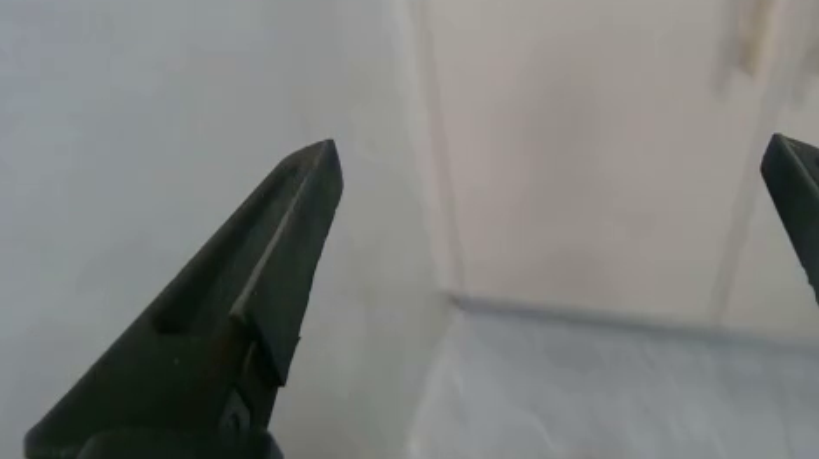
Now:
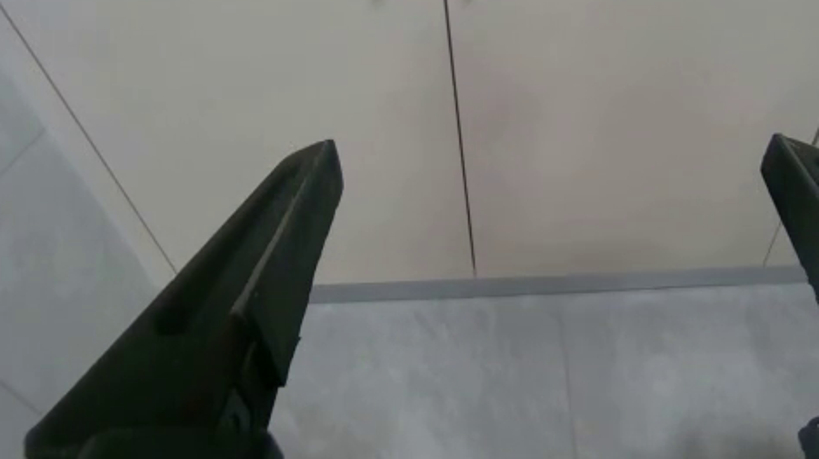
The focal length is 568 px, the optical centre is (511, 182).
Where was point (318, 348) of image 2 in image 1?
[561, 363]
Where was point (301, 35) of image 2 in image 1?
[648, 118]
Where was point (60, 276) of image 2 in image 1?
[409, 275]
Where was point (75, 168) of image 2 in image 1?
[429, 193]
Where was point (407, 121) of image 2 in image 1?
[707, 191]
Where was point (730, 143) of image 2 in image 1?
out of view
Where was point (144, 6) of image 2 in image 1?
[537, 85]
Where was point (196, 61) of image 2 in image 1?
[557, 128]
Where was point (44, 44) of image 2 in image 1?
[451, 104]
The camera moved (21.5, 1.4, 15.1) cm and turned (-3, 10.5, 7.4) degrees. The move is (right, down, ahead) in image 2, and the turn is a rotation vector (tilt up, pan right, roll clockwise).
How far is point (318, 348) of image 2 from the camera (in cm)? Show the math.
In image 1: (561, 363)
Lens distortion: small
With the camera's turn undone = (561, 363) rotated by (3, -10.5, -7.4) degrees = (478, 329)
Parallax in x = 478 - 318 = 160 px
Pixels from centre = 478 - 511 = -33 px
Depth = (focal length · move right - pixels from centre · move ahead) / parallax = (568 · 21.5 - (-33) · 15.1) / 160 = (12212 - (-498.3)) / 160 = 12710.3 / 160 = 79.4 cm
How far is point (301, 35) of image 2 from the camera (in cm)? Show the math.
In image 1: (648, 118)
Lens distortion: small
With the camera's turn undone = (648, 118) rotated by (3, -10.5, -7.4) degrees = (531, 79)
Parallax in x = 531 - 301 = 230 px
Pixels from centre = 531 - 511 = 20 px
Depth = (focal length · move right - pixels from centre · move ahead) / parallax = (568 · 21.5 - 20 · 15.1) / 230 = (12212 - 302) / 230 = 11910 / 230 = 51.8 cm
